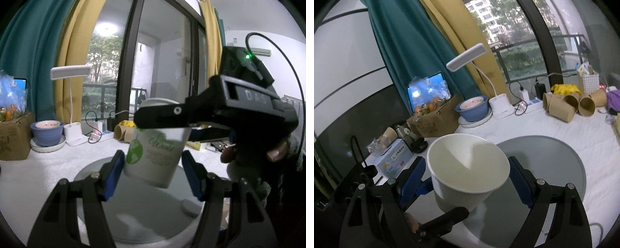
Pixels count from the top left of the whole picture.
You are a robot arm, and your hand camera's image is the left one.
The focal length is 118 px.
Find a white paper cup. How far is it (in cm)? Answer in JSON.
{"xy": [153, 154], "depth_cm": 9.7}
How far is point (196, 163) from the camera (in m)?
0.090
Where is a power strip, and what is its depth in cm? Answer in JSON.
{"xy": [103, 136], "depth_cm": 51.2}
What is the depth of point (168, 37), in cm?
86.3
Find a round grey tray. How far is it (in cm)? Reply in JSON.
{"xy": [145, 214], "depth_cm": 16.9}
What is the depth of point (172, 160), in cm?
10.0
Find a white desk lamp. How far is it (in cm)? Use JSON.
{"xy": [73, 133], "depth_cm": 43.2}
